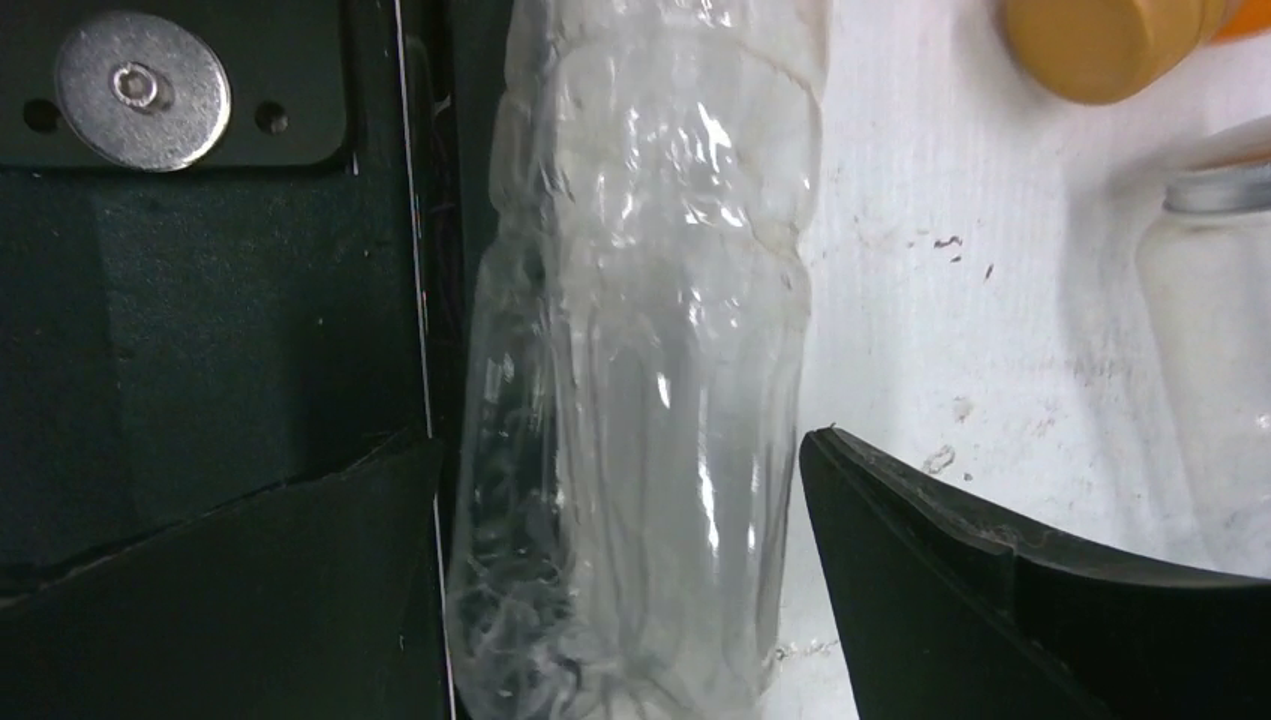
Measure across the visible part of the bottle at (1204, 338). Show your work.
Real span: about 12.9 cm
Edge pixels: (1204, 143), (1204, 540)
Apparent span = 540 - 143 = 397 px
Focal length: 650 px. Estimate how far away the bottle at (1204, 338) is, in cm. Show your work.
Depth = focal length * real span / apparent span = 650 * 12.9 / 397 = 21.1 cm
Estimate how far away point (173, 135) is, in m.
0.129
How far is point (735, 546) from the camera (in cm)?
14.3
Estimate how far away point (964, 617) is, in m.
0.078
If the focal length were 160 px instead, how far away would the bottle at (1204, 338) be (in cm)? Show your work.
Depth = focal length * real span / apparent span = 160 * 12.9 / 397 = 5.2 cm
